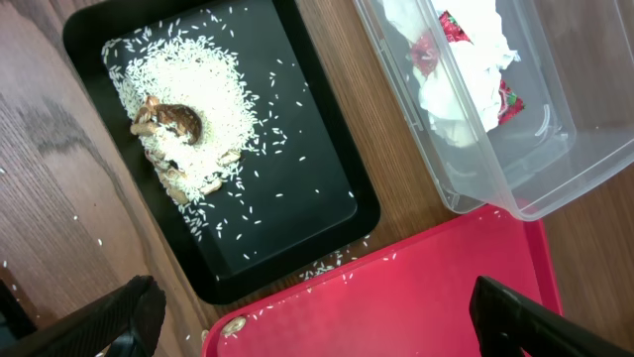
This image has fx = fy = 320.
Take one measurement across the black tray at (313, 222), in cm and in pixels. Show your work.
True span ≈ 19.3 cm
Opposite edges: (130, 169), (323, 72)
Apparent span = √((323 - 130)² + (169 - 72)²) = 216 px
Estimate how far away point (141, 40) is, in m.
0.293
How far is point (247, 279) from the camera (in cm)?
31.8
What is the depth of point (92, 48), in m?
0.277
